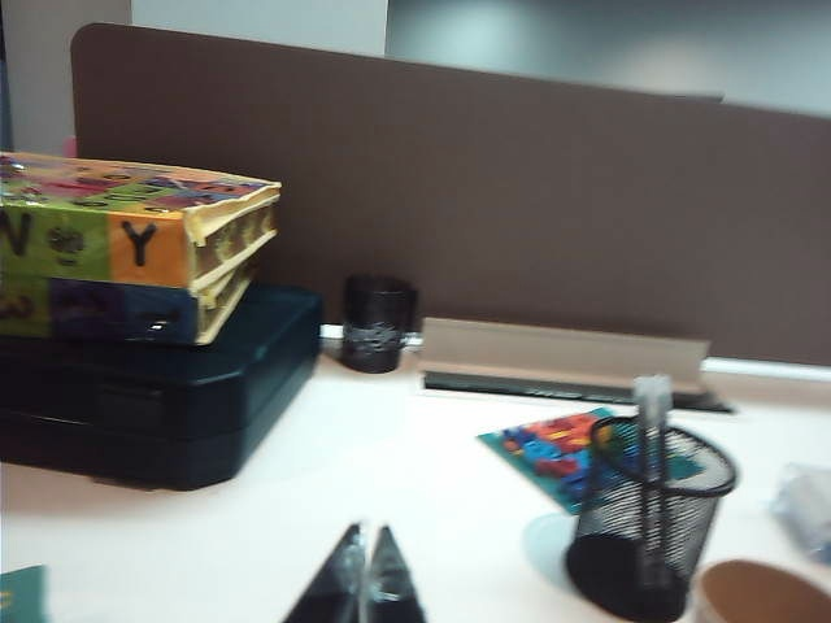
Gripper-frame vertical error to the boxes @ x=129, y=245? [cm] down: 7.9 centimetres
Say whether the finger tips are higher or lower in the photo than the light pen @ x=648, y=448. lower
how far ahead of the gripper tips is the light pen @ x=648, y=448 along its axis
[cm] 24.0 centimetres
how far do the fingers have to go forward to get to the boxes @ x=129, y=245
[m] 0.316 metres
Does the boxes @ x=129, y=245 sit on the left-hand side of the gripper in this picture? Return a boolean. true
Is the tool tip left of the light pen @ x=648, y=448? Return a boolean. true
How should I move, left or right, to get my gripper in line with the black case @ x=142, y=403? left
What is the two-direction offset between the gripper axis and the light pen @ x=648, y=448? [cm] right: 15.6 centimetres and down: 19.2 centimetres
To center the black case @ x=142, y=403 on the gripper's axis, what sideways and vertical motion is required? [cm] left: 19.1 centimetres and down: 17.5 centimetres
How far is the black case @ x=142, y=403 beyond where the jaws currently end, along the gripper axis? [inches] 10.4 inches
